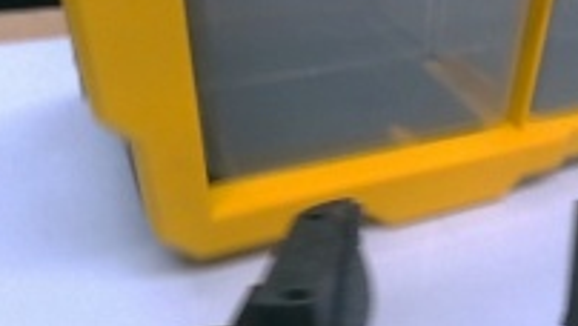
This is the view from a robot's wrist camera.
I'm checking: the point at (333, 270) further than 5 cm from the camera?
yes
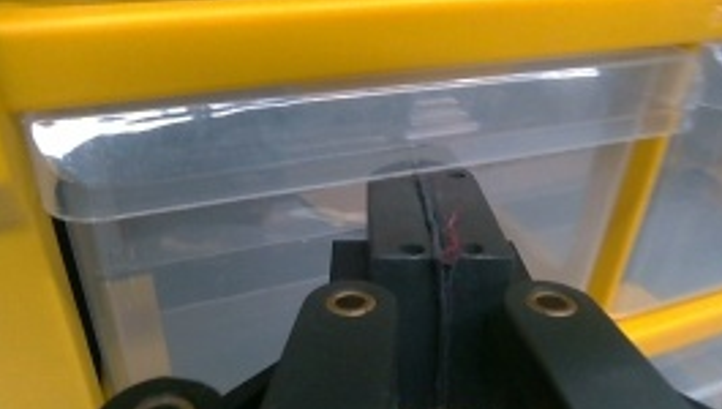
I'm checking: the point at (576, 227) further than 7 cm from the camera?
yes
